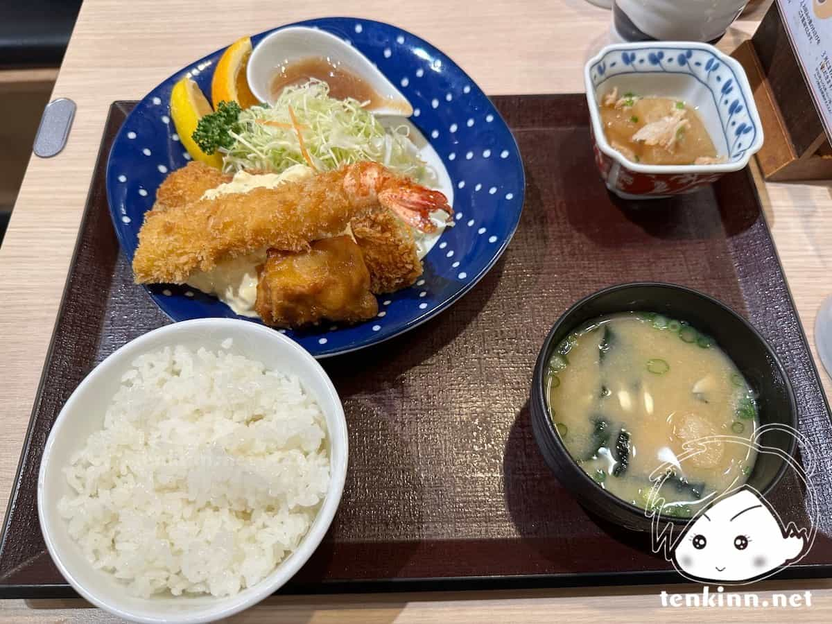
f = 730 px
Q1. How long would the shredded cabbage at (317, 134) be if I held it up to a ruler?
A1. 12 cm

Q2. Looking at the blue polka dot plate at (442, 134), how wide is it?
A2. 25 cm

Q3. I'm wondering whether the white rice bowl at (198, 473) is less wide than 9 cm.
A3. no

